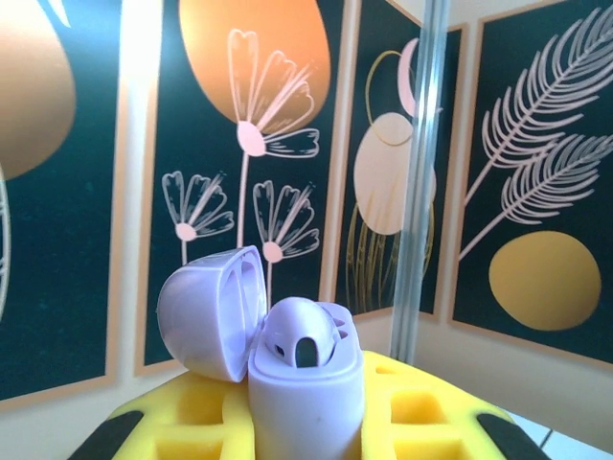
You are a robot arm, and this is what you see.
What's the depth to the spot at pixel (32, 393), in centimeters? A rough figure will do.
38 centimeters

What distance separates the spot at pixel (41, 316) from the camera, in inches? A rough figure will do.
15 inches

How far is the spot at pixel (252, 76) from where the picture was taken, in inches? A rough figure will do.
21 inches

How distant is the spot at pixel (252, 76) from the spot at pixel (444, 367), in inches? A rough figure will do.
27 inches

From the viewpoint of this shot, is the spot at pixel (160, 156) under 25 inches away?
yep

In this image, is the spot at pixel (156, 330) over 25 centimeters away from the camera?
yep

